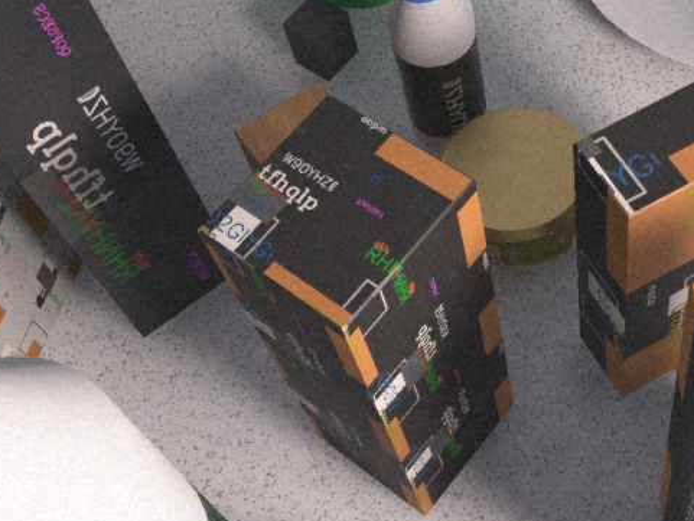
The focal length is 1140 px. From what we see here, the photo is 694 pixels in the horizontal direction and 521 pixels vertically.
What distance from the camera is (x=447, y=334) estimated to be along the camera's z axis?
44.5 cm

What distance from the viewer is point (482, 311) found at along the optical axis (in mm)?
461

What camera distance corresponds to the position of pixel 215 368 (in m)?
0.60

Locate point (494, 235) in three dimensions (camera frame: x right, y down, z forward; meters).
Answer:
(0.075, -0.013, 0.575)

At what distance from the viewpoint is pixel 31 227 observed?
60.2 centimetres

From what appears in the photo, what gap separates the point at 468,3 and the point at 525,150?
3.24 inches

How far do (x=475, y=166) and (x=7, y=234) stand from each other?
9.43 inches

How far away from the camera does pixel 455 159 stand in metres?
0.60

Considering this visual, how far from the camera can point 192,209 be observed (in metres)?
0.57

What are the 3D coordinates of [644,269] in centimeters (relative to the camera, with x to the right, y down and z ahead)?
(11.9, 0.3, 44.9)

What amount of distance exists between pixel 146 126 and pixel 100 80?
39 millimetres

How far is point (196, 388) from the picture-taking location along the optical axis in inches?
23.69

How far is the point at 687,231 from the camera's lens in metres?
0.44
